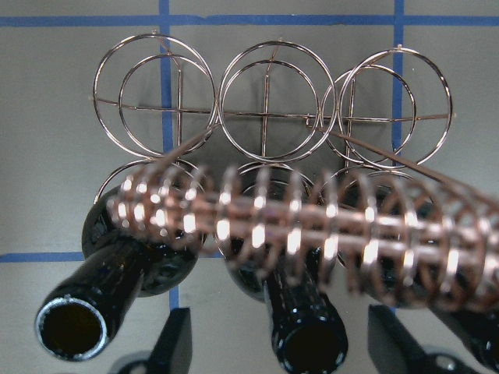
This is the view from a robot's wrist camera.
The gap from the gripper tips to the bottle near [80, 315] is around 3.2 inches.
